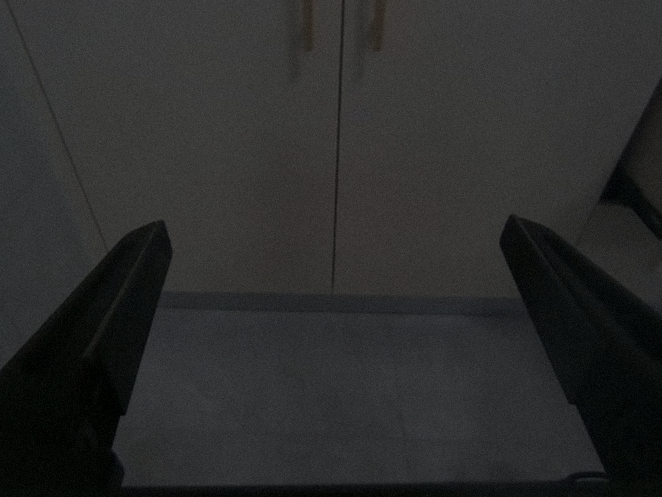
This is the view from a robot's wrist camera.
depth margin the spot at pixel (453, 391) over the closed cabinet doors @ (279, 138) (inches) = 8.6
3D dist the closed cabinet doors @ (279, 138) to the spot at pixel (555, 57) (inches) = 14.4
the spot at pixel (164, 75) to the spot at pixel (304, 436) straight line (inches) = 24.3
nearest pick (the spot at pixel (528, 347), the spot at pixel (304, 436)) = spot at pixel (304, 436)
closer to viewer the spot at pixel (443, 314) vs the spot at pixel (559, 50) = spot at pixel (559, 50)
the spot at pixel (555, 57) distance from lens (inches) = 22.2
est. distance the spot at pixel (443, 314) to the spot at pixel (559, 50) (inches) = 22.3
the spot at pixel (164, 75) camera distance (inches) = 22.2
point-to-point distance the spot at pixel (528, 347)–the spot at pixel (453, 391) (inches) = 7.8
